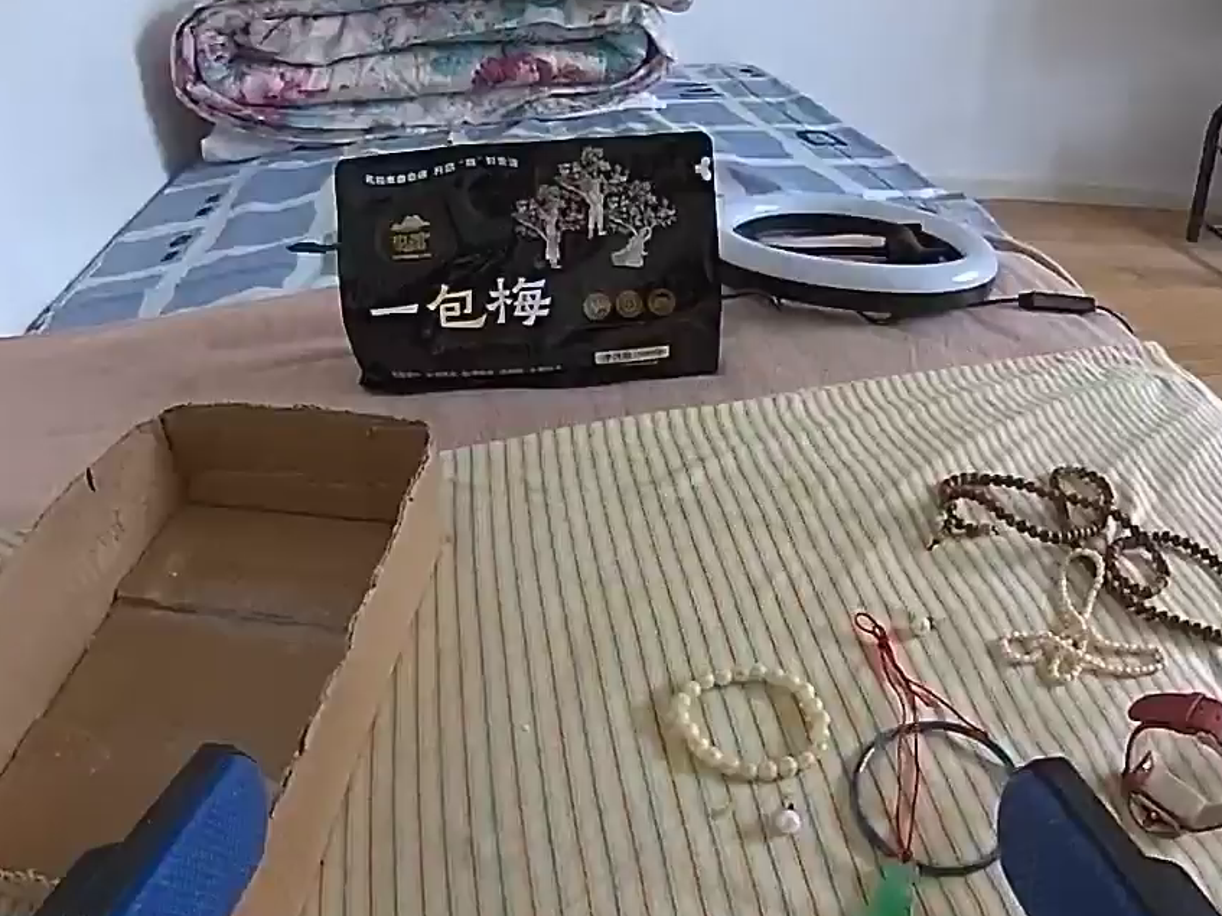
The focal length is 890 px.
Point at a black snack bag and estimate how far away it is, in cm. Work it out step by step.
Pixel: (488, 263)
Opposite edges: (340, 273), (716, 253)
Size in the image = sqrt((716 - 340)^2 + (273 - 253)^2) = 377 px
Real size ≈ 23.3 cm
Depth = focal length * real size / size in the image = 890 * 23.3 / 377 = 55.0 cm
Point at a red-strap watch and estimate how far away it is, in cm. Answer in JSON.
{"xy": [1177, 791], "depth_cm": 29.9}
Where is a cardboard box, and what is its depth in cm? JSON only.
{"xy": [231, 576], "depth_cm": 40.4}
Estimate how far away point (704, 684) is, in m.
0.355
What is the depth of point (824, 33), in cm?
162.7
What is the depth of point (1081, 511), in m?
0.440
